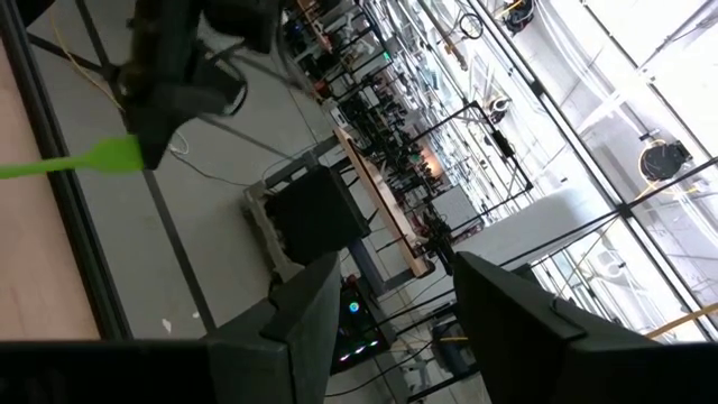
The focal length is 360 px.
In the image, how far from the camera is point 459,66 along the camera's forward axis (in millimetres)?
4095

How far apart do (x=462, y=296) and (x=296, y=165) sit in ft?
8.71

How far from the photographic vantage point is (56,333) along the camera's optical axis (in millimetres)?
349

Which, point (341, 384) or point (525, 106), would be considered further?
point (525, 106)

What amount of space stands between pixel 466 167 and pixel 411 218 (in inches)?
39.47

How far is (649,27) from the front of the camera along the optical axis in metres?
2.59

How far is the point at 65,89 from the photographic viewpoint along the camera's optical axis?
1.69m

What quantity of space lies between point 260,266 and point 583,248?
299.5 cm

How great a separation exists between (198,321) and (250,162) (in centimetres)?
164.6

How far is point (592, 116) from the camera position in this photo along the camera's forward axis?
3281mm

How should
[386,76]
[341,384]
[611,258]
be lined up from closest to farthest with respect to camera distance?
[341,384] → [611,258] → [386,76]

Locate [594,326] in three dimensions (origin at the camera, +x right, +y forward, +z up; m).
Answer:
(0.040, 0.062, -0.021)

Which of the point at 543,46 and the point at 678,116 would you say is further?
the point at 543,46

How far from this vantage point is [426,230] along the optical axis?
2.81 metres

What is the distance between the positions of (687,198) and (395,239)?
251.1 centimetres

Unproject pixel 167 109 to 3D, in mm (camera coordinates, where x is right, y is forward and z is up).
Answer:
(-173, 323, 86)

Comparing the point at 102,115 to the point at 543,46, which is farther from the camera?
the point at 543,46

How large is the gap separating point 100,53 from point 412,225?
2.29 metres

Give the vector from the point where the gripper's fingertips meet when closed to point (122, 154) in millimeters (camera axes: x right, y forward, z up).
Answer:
(-244, 244, 69)

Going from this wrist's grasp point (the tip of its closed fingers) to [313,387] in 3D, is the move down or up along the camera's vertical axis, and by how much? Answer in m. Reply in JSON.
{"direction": "down", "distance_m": 0.018}

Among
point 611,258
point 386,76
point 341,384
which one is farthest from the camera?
point 386,76

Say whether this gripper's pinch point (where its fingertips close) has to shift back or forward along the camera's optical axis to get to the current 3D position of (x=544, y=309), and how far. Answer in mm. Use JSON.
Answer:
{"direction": "back", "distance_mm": 41}

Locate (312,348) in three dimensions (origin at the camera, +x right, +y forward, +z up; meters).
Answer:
(-0.009, 0.071, -0.028)

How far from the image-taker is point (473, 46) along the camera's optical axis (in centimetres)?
394.8

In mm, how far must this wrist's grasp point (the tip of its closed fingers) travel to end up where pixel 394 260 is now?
2550

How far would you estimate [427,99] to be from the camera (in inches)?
166.17

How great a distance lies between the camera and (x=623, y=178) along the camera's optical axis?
132.37 inches
